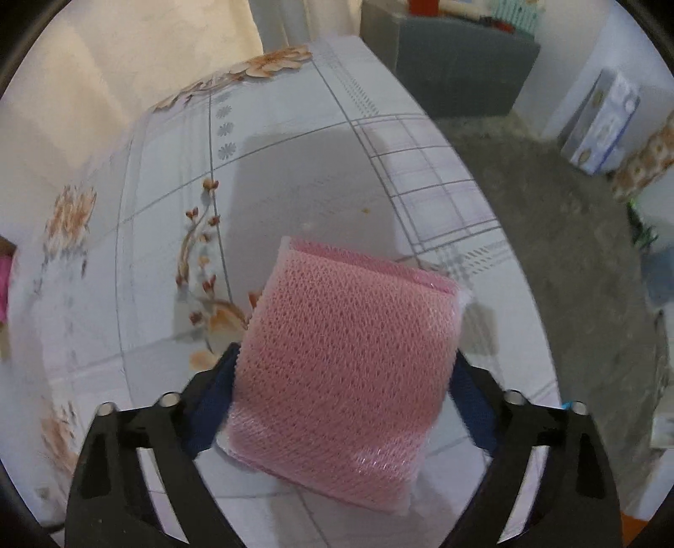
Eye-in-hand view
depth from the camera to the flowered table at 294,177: 11.6 cm
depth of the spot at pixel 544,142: 72.2 cm
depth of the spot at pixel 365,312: 8.5 cm
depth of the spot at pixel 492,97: 63.0 cm
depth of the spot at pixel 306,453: 7.4 cm
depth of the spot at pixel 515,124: 74.0 cm
